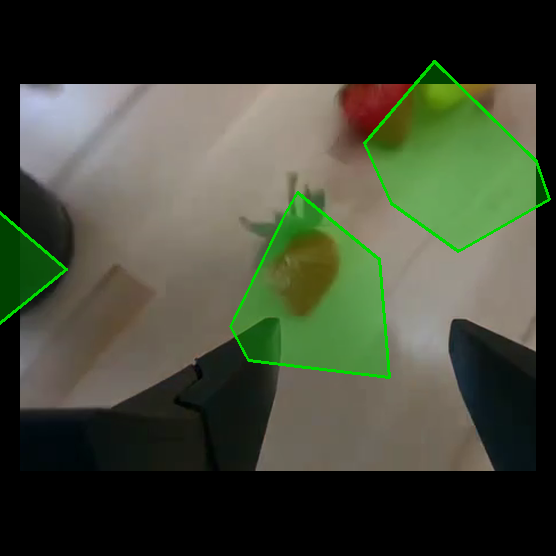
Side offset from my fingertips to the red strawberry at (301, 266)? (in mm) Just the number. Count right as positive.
-22
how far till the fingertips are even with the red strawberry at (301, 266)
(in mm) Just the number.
32
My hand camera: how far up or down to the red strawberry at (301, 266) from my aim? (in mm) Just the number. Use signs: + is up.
+10
